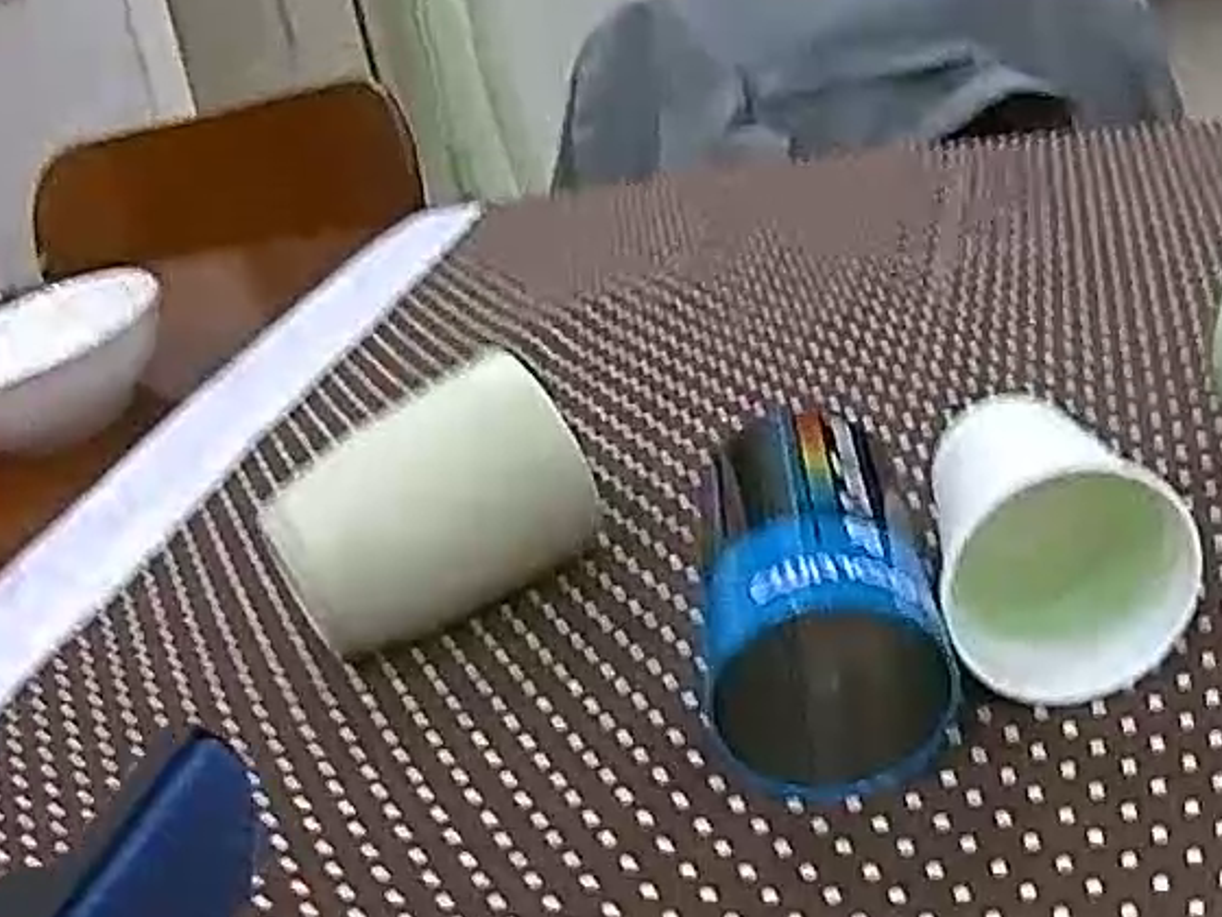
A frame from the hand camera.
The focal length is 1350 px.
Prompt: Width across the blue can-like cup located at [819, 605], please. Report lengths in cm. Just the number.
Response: 6.4

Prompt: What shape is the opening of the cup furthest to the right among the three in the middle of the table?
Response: Its opening is round.

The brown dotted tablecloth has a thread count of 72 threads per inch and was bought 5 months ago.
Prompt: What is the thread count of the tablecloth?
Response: 72 threads per inch

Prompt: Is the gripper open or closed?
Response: Only one blue finger can be seen, so it isn't clear whether the gripper is open or closed.

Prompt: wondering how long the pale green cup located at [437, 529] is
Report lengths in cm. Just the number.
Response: 11.1

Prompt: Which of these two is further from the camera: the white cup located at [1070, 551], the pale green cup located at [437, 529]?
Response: pale green cup

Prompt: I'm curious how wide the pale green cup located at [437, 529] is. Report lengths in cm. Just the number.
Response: 7.6

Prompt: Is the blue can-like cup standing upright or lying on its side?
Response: Lying on its side

